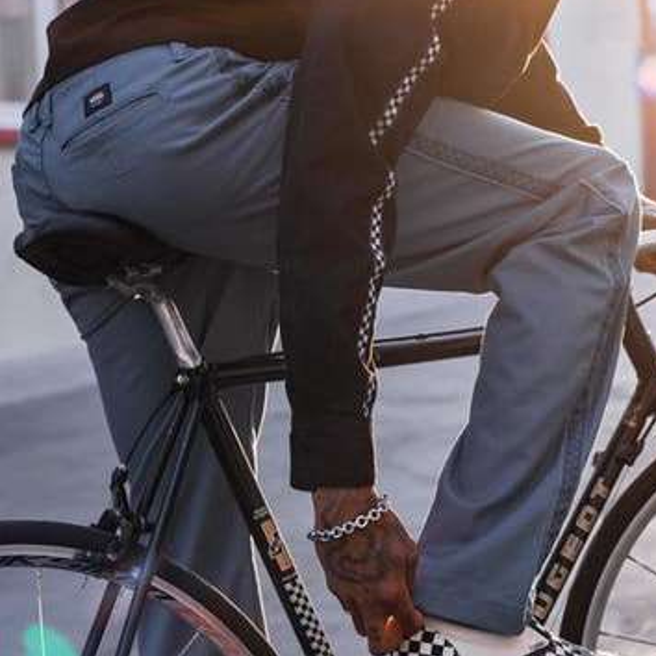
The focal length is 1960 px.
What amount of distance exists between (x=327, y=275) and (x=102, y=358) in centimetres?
43

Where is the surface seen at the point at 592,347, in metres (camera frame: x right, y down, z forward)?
(0.25, 0.02, 1.87)

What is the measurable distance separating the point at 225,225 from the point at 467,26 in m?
0.31

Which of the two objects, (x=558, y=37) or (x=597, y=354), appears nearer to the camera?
(x=597, y=354)

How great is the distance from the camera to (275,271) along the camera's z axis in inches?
82.1

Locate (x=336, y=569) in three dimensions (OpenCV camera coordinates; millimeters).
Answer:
(8, 226, 1833)

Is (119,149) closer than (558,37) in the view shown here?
Yes

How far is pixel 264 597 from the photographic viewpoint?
2.17m

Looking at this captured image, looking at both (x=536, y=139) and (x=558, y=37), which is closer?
(x=536, y=139)

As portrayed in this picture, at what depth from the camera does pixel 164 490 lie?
6.49 ft

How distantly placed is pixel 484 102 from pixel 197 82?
0.93ft

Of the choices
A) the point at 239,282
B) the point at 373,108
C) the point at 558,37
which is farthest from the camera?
the point at 558,37

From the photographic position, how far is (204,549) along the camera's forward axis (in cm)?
209

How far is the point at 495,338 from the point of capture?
6.15 feet

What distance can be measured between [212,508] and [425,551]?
0.29m

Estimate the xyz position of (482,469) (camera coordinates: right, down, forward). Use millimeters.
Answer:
(149, 136, 1881)

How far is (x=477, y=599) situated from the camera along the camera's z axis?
1.89 meters

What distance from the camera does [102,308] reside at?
2.07 metres

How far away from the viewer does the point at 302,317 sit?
176 cm

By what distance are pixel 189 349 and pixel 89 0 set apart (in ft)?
1.19

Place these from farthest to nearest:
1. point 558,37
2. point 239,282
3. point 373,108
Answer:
point 558,37 → point 239,282 → point 373,108

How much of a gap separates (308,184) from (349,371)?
172 mm

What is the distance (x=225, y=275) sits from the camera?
2082 millimetres
